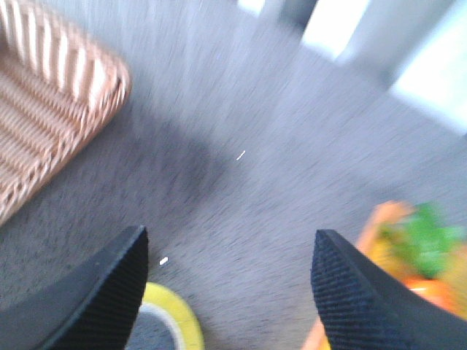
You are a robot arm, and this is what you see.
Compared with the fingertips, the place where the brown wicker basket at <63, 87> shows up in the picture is higher.
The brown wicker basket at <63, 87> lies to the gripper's left.
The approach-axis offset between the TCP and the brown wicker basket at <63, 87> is 28.3 centimetres.
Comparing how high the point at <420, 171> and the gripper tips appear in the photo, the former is higher.
